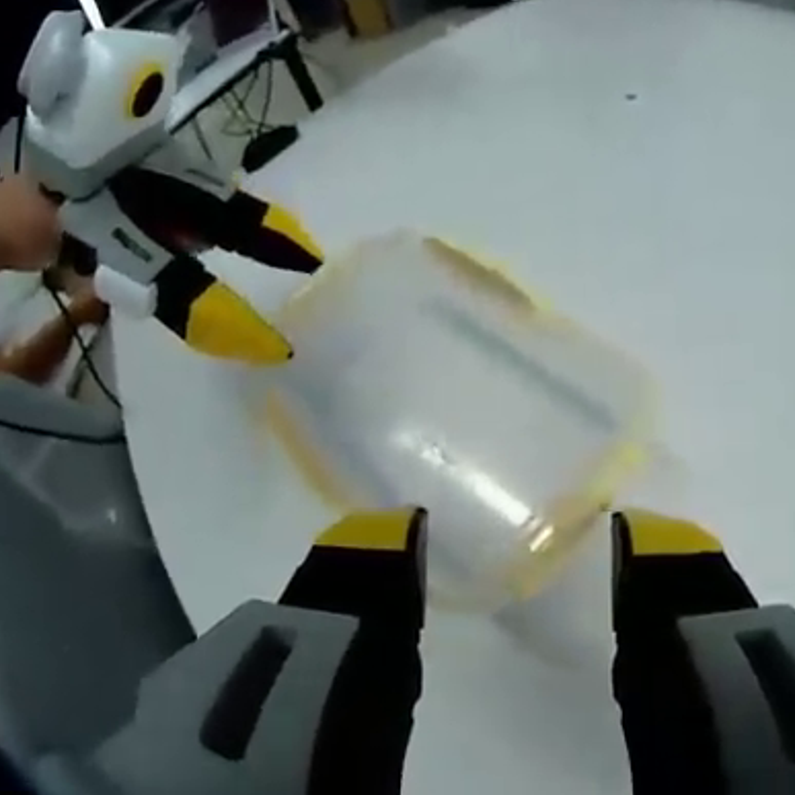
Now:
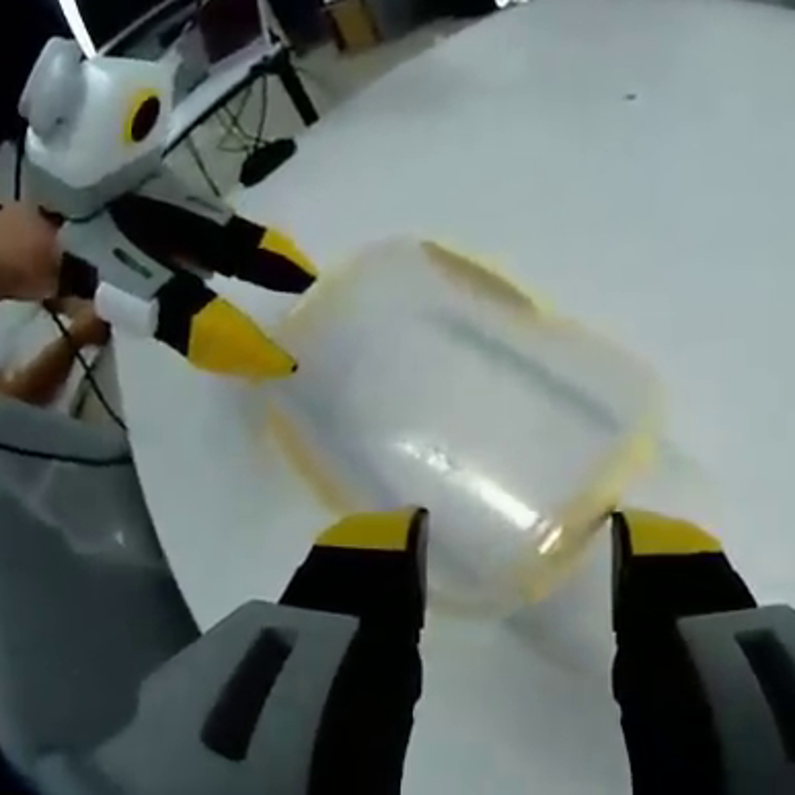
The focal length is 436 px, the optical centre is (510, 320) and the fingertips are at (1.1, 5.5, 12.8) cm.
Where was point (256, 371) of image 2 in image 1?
[254, 355]
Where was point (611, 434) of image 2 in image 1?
[607, 433]
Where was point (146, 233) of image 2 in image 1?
[147, 209]
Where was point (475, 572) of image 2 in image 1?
[468, 568]
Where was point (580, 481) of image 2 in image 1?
[573, 479]
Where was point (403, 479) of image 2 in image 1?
[402, 475]
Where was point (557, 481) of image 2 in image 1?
[551, 478]
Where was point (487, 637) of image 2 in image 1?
[477, 632]
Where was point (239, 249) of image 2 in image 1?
[241, 226]
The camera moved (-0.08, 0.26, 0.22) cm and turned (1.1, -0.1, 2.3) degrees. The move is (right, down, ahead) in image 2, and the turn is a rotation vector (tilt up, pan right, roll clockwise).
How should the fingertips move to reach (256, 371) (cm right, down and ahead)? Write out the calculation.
In image 1: (254, 355)
Lens distortion: too large to triangulate
Estimated depth ≈ 15.9 cm
Right of the camera ≈ -10.6 cm
Down from the camera ≈ 2.1 cm
From the fingertips = (right, down, depth) - fingertips = (-10.6, 2.1, 15.9) - (1.1, 5.5, 12.8) = (-11.7, -3.4, 3.1) cm
Between the fingers? no
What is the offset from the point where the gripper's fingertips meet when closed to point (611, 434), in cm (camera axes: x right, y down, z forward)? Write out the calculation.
In image 1: (607, 433)
Lens distortion: small
Without the rotation = (607, 433) rotated by (-1.1, 0.1, -2.3) degrees = (613, 438)
Parallax in y = 438 - 434 = 4 px, too small to triangulate
Estimated depth ≈ 18.9 cm
Right of the camera ≈ 4.5 cm
Down from the camera ≈ 5.1 cm
From the fingertips = (right, down, depth) - fingertips = (4.5, 5.1, 18.9) - (1.1, 5.5, 12.8) = (3.4, -0.4, 6.1) cm
Between the fingers? no
